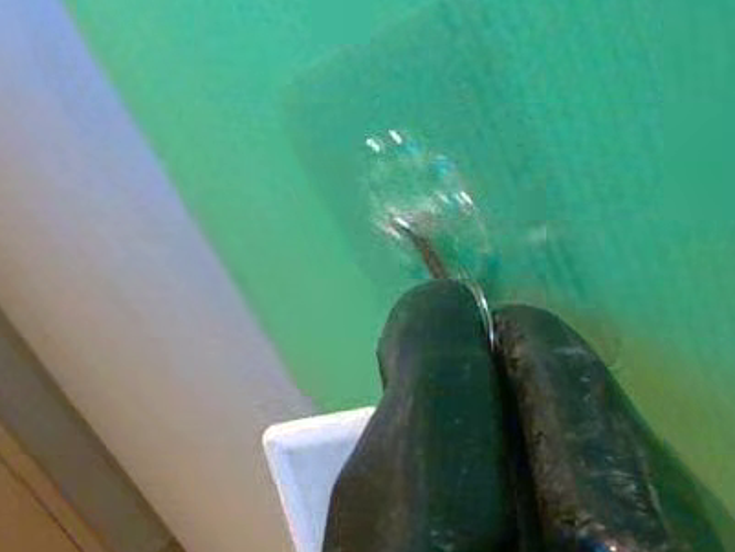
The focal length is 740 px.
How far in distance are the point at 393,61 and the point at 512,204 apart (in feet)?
0.082

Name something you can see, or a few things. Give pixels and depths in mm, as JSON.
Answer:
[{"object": "hook", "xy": [420, 209], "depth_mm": 113}]

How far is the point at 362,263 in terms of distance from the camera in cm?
13.1

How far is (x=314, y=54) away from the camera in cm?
11.0

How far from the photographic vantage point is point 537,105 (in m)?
0.089

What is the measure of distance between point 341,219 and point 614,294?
50 millimetres

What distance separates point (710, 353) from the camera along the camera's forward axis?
0.294ft

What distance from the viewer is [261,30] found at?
115mm

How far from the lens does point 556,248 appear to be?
99mm

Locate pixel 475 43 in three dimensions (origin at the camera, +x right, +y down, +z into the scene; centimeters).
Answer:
(1.3, -2.8, 9.0)

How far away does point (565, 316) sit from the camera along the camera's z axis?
0.104 m

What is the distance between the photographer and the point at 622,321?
0.097 meters

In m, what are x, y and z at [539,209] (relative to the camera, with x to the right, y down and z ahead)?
(0.023, -0.009, 0.098)

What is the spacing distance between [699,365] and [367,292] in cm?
6.1

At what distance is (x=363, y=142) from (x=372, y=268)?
0.080 feet

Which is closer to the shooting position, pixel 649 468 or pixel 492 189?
pixel 649 468
